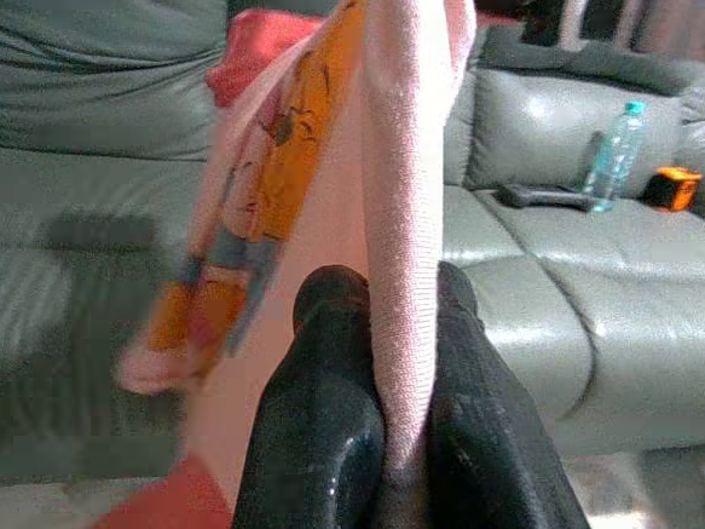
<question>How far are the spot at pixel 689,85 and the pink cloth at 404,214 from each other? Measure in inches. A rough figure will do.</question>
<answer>55 in</answer>
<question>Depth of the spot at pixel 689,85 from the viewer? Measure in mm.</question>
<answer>1137 mm</answer>
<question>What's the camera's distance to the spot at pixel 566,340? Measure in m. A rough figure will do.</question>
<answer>0.73 m</answer>
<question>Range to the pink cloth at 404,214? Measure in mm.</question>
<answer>64 mm</answer>
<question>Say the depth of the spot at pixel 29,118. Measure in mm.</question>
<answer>779 mm</answer>
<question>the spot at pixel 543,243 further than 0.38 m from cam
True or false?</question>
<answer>true</answer>
